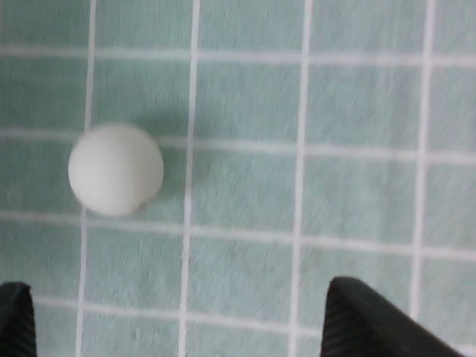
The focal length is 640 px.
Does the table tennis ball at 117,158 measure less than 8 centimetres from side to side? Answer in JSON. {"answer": true}
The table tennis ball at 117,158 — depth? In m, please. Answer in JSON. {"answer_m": 0.264}
